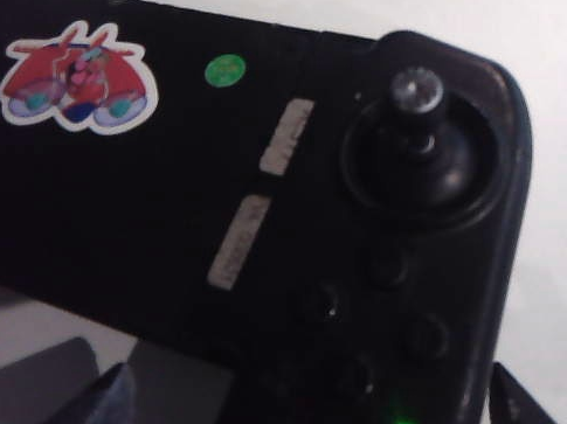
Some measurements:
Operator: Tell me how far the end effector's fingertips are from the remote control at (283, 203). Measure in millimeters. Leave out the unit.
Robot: 31
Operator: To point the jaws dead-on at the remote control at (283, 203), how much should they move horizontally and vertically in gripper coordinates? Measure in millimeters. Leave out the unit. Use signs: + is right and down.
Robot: [-6, -20]
